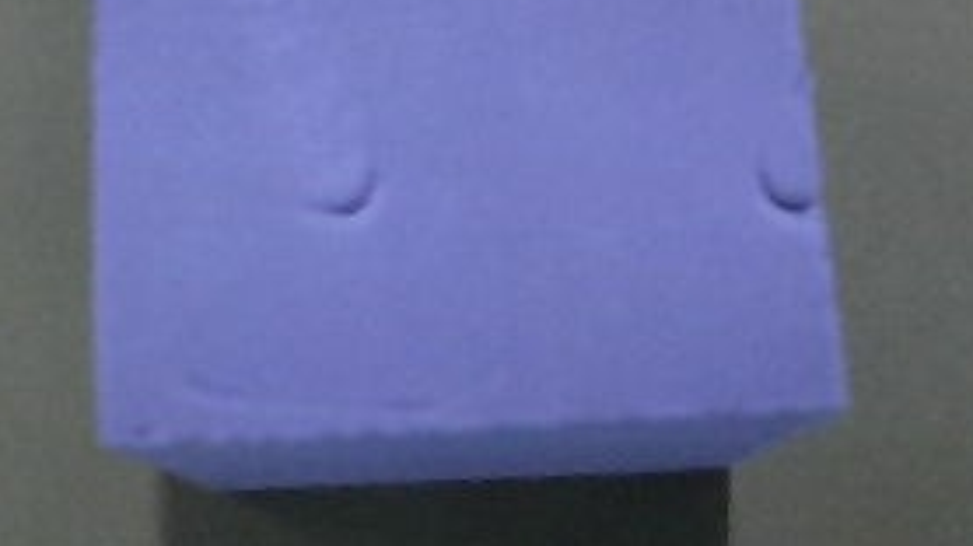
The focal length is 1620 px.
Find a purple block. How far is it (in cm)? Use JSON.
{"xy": [456, 131], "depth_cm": 14.5}
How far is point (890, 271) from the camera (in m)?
0.200
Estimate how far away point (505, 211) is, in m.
0.143
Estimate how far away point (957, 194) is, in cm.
20.1
